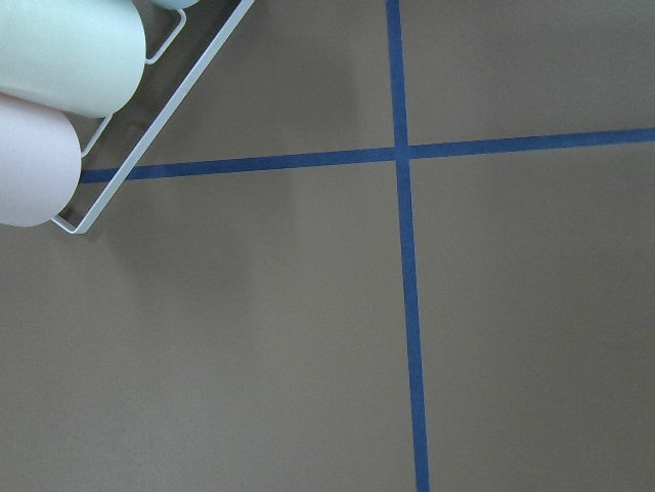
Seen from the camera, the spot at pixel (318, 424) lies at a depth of 14 in.
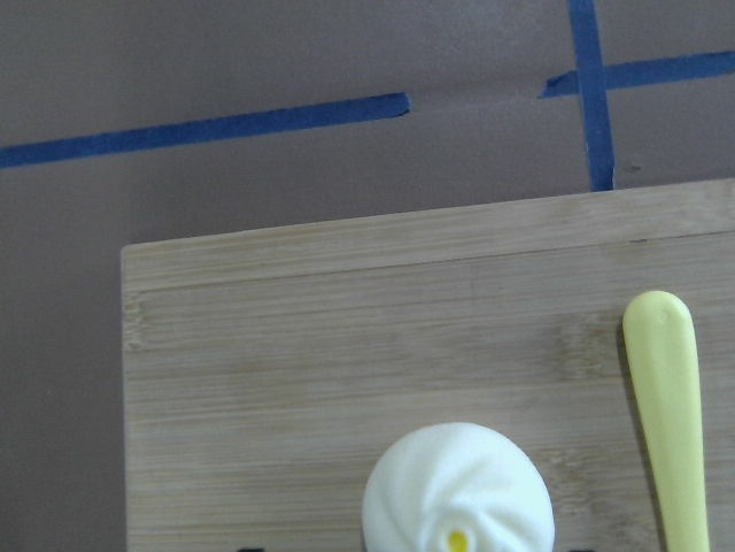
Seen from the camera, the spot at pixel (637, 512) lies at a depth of 7 in.
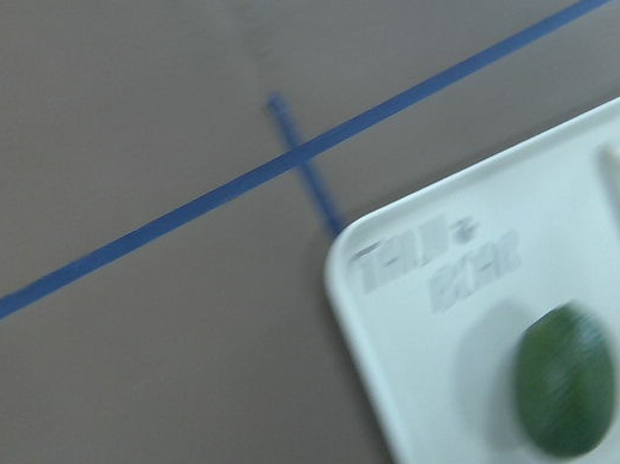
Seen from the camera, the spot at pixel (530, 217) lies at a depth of 14 in.
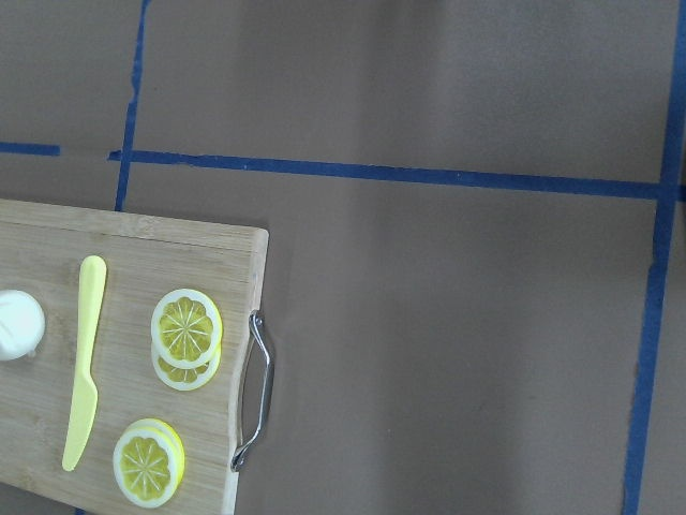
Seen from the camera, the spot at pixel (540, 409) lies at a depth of 13 in.
